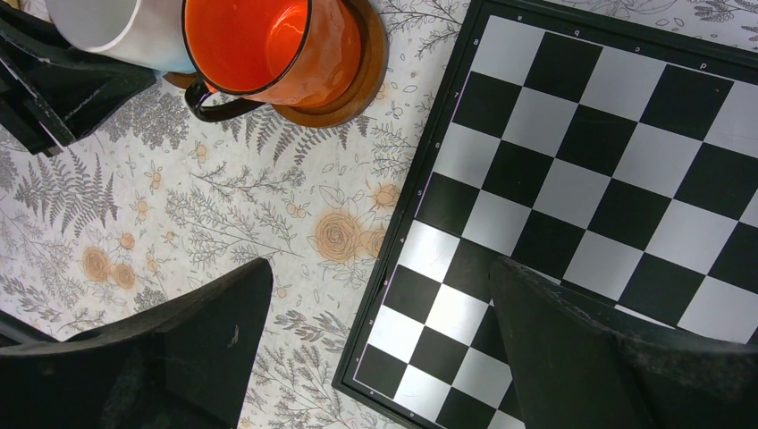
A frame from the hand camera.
**Question:** In this image, how far are the gripper's fingertips from the chessboard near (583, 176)?
**Answer:** Around 16.4 cm to the chessboard.

**Question:** Is the white cup near (127, 30) sitting left or right of the fingertips?
**Answer:** Left, I think.

**Question:** Does reaching the brown coaster near (324, 116) mean moving the hand left or right?
**Answer:** Left.

**Question:** Going 30 cm along the direction the fingers point: short of the orange cup near (274, 48) still?
**Answer:** no

**Question:** tcp to the white cup near (127, 30) along the approach axis, how far
**Answer:** The white cup near (127, 30): 16.6 cm.

**Question:** Tell me if the tool tip is pointed at the orange cup near (274, 48) with no more than 5 cm of miss.
**Answer:** no

